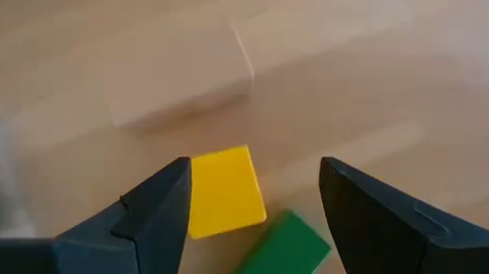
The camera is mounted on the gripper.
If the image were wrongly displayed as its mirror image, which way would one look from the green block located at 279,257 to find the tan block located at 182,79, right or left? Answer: right
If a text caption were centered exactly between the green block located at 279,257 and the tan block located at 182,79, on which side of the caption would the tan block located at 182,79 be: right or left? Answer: left
